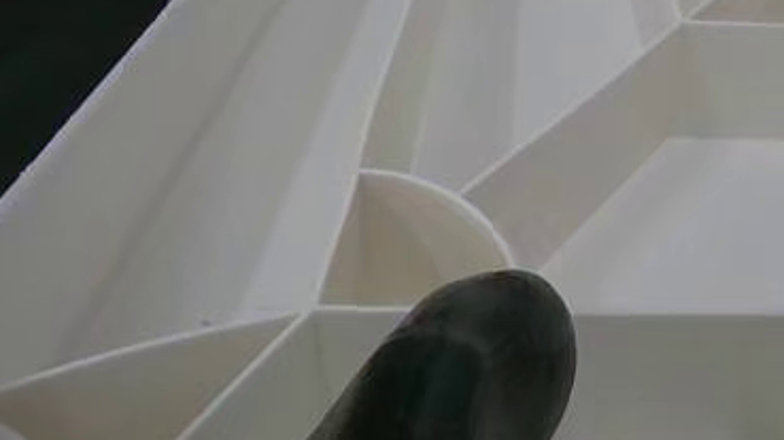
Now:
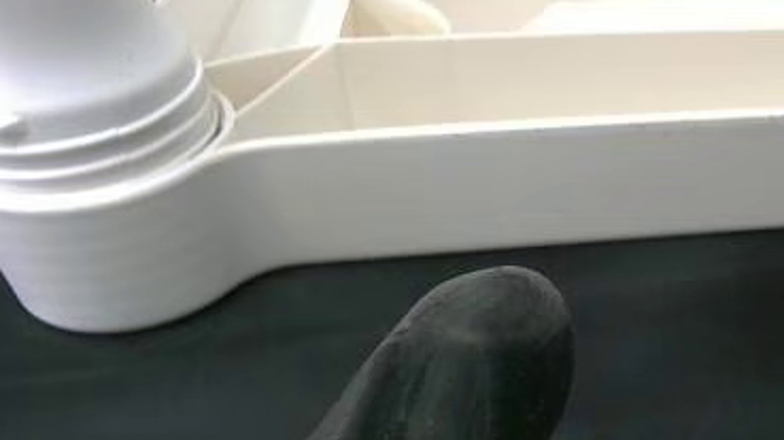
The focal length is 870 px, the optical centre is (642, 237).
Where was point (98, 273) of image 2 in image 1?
out of view
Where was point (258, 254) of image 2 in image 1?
out of view
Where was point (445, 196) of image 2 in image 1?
out of view
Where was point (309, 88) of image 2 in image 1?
[248, 423]
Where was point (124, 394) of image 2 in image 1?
out of view
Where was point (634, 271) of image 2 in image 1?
out of view
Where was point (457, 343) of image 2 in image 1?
on the gripper
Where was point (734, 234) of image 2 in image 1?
out of view
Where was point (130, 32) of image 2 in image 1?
out of view
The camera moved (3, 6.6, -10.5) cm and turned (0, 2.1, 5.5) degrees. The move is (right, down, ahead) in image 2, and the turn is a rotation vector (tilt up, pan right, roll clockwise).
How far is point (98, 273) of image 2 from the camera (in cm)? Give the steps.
Same point in image 1: out of view, so can't triangulate
Estimated depth ≈ 16.4 cm
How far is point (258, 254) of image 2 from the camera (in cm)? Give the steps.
Same point in image 1: out of view, so can't triangulate
Estimated depth ≈ 18.6 cm
